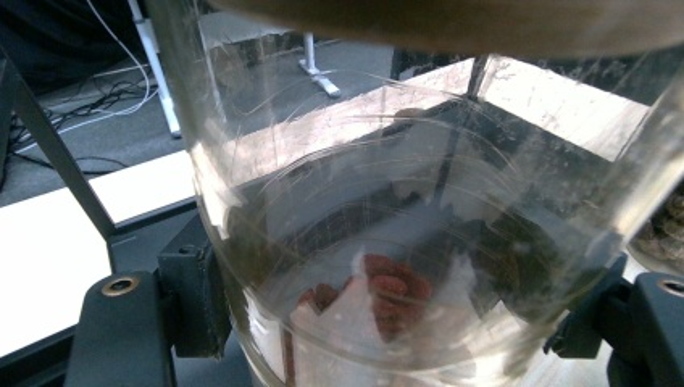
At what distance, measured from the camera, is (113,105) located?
5.897 feet

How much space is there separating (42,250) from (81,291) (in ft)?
0.198

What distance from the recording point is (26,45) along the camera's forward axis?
159.6 cm

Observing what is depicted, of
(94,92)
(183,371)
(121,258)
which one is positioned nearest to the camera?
(183,371)

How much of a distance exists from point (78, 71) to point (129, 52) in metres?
0.268

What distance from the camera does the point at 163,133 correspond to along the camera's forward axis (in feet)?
5.240

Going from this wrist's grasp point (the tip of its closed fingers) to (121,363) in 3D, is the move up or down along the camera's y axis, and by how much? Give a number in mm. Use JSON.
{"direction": "down", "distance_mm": 17}

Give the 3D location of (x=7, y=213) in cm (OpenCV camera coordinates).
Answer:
(-27.7, 1.6, 28.7)

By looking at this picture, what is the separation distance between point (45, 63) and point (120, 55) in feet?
1.079

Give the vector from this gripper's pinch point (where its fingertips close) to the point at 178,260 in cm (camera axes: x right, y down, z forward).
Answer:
(-4.2, 0.6, -4.5)

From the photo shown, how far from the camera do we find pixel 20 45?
5.188 ft

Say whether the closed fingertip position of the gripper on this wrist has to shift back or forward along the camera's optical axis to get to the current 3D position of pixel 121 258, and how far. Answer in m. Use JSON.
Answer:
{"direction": "forward", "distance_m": 0.125}

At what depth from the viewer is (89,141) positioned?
157.4cm

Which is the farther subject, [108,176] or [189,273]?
[108,176]

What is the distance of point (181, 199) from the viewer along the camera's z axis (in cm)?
29.9

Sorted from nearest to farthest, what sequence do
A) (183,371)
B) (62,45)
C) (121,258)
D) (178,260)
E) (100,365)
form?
(100,365), (178,260), (183,371), (121,258), (62,45)

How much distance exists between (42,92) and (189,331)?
2.299m

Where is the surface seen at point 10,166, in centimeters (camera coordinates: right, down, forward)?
(-142.0, -11.5, 148.8)

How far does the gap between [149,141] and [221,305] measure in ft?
5.639

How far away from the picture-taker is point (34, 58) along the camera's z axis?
1.647 meters

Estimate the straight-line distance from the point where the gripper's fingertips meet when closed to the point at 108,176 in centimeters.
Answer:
31.2

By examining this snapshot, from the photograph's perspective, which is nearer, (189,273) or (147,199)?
(189,273)

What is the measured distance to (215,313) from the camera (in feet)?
0.243

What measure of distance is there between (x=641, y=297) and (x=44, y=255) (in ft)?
1.093

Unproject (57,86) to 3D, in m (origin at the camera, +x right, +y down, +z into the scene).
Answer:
(-1.459, -0.550, 1.777)

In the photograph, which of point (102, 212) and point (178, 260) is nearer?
point (178, 260)

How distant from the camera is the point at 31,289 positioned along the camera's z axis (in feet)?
0.761
